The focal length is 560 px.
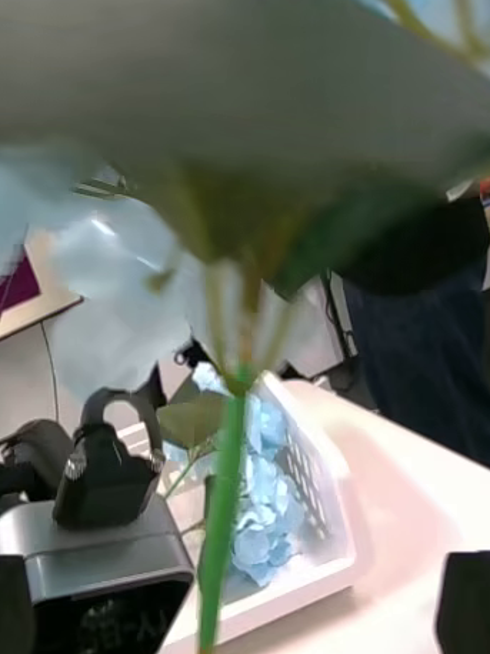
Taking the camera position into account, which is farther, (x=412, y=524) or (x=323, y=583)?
(x=412, y=524)

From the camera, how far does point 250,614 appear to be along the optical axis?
1.587ft

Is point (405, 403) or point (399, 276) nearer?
point (399, 276)

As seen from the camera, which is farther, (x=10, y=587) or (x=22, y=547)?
(x=22, y=547)

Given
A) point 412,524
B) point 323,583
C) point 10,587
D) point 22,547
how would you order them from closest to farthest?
1. point 10,587
2. point 22,547
3. point 323,583
4. point 412,524

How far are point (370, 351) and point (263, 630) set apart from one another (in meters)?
0.674

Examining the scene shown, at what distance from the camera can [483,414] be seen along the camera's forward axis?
105.0 cm

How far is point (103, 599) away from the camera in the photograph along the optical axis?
12.2 cm

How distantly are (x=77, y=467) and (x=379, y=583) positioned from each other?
0.465 metres

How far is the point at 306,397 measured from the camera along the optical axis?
888mm

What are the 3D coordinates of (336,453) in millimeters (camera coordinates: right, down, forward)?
(81, 112, 514)

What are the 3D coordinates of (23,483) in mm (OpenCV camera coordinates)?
(-100, 71, 254)

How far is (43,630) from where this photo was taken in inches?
4.64

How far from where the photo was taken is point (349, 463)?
70.0 centimetres

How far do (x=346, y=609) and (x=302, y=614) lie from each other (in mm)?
40

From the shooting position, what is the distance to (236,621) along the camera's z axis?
1.581 feet

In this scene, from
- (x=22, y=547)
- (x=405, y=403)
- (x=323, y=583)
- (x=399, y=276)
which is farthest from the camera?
(x=405, y=403)

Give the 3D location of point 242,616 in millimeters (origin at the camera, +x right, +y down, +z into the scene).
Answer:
(-3, 241, 482)

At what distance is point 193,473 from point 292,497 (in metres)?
0.159

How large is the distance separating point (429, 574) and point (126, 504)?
0.459 m

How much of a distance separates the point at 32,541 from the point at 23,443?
16.6 cm

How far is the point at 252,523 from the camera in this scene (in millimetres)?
544

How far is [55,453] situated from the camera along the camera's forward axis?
0.878 feet
